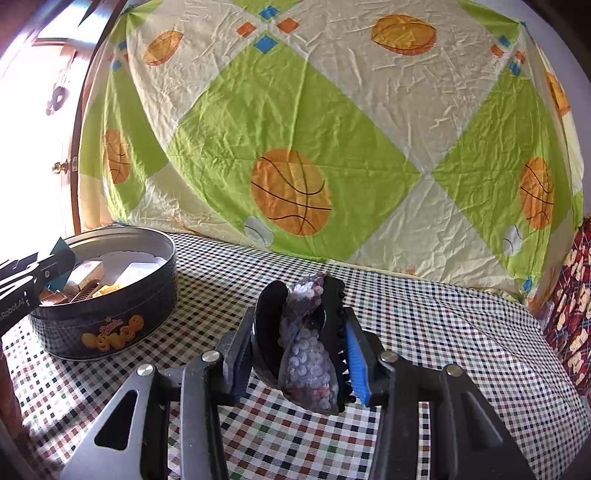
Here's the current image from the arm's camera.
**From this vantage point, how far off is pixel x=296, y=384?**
0.083 m

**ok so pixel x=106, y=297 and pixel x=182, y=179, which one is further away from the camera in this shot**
pixel x=182, y=179

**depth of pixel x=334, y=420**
0.149 m

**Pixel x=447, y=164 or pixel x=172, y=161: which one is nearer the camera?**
pixel x=447, y=164

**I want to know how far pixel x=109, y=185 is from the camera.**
0.465 m

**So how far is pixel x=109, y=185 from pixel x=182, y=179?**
0.285 m

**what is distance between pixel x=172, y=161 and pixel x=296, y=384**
0.528 m

